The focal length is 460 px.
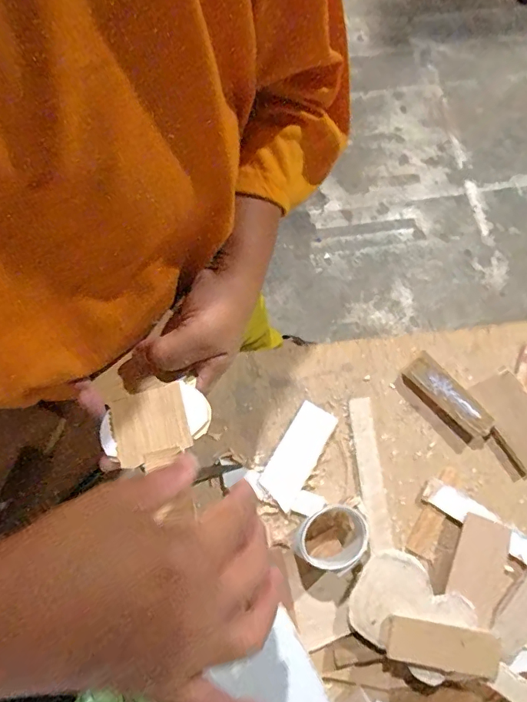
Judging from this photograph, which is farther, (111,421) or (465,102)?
(465,102)

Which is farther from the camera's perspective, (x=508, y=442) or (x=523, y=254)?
(x=523, y=254)

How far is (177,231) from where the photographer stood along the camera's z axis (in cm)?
28.4

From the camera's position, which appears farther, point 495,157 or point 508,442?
point 495,157

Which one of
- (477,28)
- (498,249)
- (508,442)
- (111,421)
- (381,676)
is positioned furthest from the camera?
(477,28)

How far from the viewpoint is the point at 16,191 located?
0.216 metres

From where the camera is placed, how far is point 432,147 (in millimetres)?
1450

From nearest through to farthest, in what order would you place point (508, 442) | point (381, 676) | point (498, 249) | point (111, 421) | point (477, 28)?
point (111, 421), point (381, 676), point (508, 442), point (498, 249), point (477, 28)

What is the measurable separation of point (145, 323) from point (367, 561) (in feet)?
0.907

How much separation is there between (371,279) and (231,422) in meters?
1.017

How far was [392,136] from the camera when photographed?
1448mm

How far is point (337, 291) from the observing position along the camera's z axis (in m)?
1.333

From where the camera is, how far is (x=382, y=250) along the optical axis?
1.370 m

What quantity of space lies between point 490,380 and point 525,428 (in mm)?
54

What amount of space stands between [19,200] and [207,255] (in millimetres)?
118

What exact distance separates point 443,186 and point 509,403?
1174 mm

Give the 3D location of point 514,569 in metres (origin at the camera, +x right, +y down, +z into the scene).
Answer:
(0.218, 0.190, 0.402)

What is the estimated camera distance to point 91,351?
30.2 centimetres

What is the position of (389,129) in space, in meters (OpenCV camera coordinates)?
(0.395, -0.698, 1.455)

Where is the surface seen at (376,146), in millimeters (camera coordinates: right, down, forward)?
(352, -636, 1435)

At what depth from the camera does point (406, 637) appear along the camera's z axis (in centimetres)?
36.9

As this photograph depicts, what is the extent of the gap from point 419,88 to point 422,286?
2.202 feet

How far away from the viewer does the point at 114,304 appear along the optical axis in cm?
29.6
